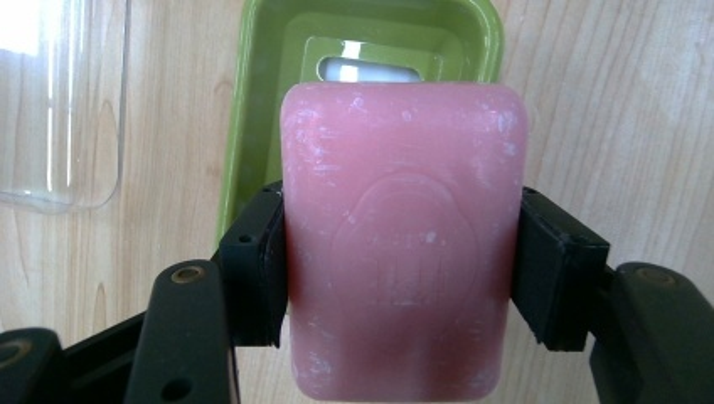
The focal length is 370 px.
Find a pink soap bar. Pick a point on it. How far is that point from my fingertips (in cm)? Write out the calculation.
Where the fingertips would meet: at (389, 208), depth ≈ 11.2 cm
Pink soap bar: at (404, 152), depth ≈ 6.6 cm
Ahead = object depth - fingertip depth = 6.6 - 11.2 = -4.6 cm
Right of the fingertips ≈ -0.1 cm
Down from the fingertips ≈ -1.1 cm
Distance = √(ahead² + right² + down²) = √((-4.6)² + (-0.1)² + (-1.1)²) = 4.7 cm
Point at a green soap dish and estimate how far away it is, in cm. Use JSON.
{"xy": [310, 39], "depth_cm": 15.3}
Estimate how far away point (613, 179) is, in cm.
15.0
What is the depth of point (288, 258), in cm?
7.7
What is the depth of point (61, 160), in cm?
19.1
